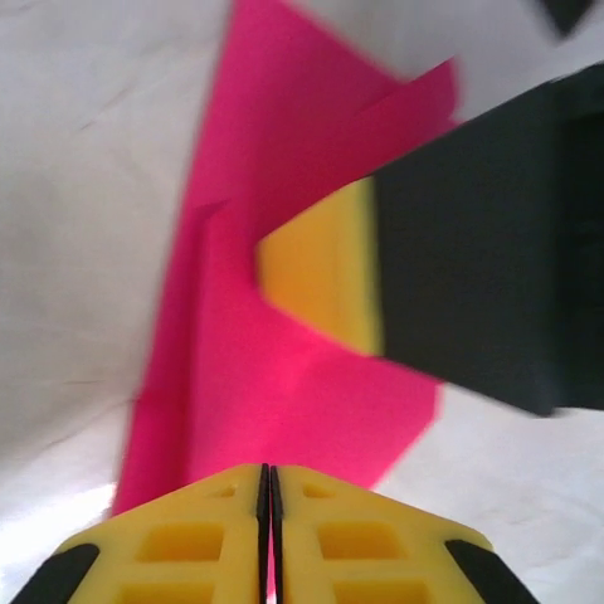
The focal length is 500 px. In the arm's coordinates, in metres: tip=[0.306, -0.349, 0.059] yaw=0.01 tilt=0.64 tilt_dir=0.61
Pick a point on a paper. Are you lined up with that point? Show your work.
Paper: at (243, 386)
Spot straight below the gripper: (189, 428)
Offset right in the picture ≈ 0.015 m
Offset up in the picture ≈ 0.009 m
Picture right, in the arm's axes = (cos(yaw), sin(yaw)) = (cos(0.01), sin(0.01)) = (1.000, 0.010)
Picture up, in the arm's axes = (-sin(yaw), cos(yaw)) = (-0.010, 1.000)
Move = offset right * picture right + offset up * picture up = 0.015 * (1.000, 0.010) + 0.009 * (-0.010, 1.000) = (0.015, 0.009) m
New position = tip + move = (0.306, -0.349) + (0.015, 0.009) = (0.321, -0.340) m
Length of the move = sqrt(0.015^2 + 0.009^2) = 0.017 m
Lined up (within 0.02 m)? 0.017 < 0.02, so yes
